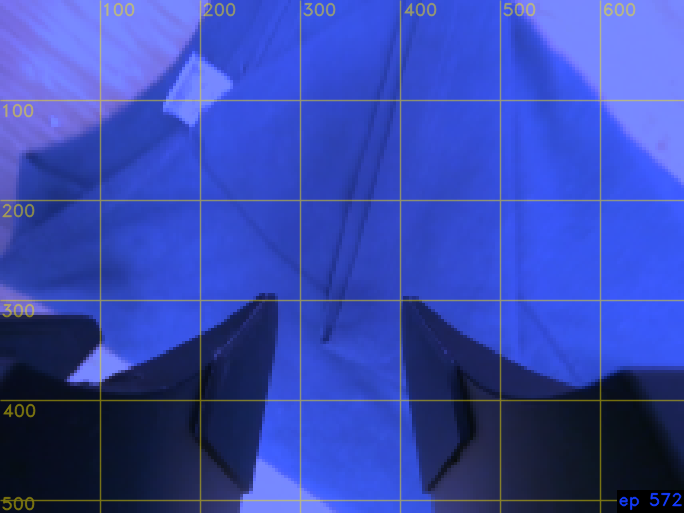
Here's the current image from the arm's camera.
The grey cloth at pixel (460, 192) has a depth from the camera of 19 cm.
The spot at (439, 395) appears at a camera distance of 9 cm.
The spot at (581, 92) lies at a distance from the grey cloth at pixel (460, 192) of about 7 cm.
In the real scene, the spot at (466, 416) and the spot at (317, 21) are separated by 17 cm, point to point.
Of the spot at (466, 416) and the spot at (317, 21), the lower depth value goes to the spot at (466, 416).
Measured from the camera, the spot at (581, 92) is 19 cm away.
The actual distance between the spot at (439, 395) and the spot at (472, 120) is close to 14 cm.
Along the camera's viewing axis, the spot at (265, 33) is 18 cm out.
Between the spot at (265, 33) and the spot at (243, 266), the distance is 11 cm.
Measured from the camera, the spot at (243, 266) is 20 cm away.
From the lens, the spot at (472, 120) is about 19 cm away.
